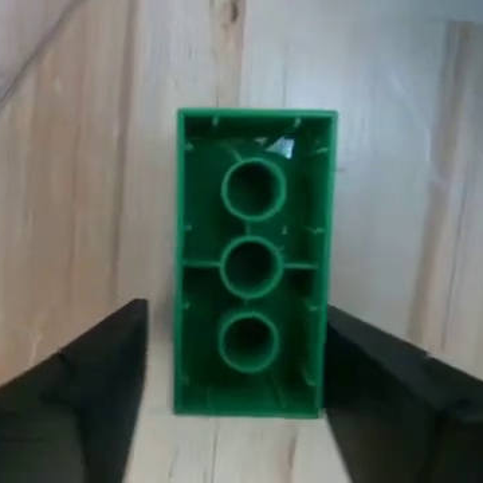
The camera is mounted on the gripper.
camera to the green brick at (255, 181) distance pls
0.092 m
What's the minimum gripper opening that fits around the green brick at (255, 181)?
0.029 m
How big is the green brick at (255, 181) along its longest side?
0.058 m
